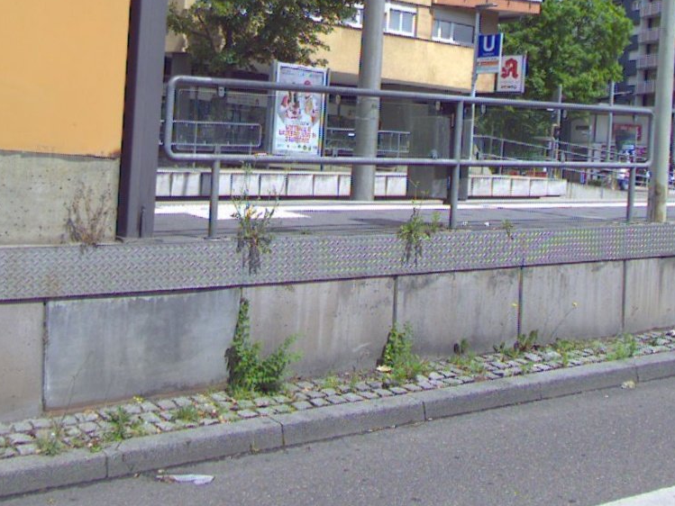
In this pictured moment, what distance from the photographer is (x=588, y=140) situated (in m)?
77.5

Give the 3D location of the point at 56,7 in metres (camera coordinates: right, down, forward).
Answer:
(-1.43, -1.20, 4.30)

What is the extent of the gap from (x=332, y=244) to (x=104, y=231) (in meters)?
1.48

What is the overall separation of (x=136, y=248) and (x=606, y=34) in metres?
45.5

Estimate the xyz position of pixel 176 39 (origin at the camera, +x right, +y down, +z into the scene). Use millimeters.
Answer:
(-5499, -6999, 29438)

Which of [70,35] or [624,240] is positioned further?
[624,240]

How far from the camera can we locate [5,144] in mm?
4228

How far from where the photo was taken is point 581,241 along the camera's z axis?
7.14 metres

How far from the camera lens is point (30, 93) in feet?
14.0

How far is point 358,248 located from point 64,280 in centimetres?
194

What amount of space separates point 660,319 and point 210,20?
21.5 meters

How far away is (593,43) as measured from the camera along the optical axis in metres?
46.7

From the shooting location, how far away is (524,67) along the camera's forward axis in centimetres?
4498

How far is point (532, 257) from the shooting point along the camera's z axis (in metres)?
6.81

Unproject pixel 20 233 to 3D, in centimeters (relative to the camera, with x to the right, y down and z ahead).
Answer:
(-160, -8, 433)

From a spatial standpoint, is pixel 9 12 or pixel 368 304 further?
pixel 368 304

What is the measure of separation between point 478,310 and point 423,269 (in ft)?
1.96

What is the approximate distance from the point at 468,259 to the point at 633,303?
1986 mm

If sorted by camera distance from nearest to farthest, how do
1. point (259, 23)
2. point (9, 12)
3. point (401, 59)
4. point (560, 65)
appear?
point (9, 12)
point (259, 23)
point (401, 59)
point (560, 65)

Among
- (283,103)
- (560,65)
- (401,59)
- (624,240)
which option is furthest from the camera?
(560,65)

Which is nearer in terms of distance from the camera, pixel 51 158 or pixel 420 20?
pixel 51 158

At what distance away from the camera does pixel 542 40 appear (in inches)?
1784

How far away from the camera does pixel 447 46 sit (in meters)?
36.9
